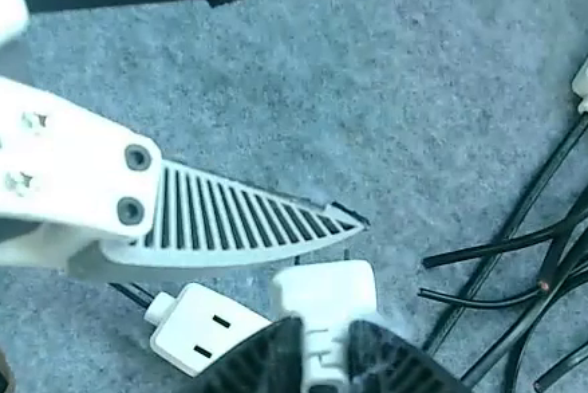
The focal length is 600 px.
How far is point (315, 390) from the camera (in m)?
0.12
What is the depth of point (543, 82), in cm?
26.5
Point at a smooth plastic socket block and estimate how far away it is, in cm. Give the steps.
Position in the image: (201, 327)
Endpoints: (155, 351), (229, 299)
Size in pixels = sqrt((229 - 155)^2 + (351 - 299)^2) = 90 px
True size: about 3.1 cm
Depth = focal length * true size / size in pixels = 600 * 3.1 / 90 = 20.7 cm
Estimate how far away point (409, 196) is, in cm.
24.9
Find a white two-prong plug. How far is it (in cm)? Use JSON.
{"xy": [319, 293], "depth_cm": 12.8}
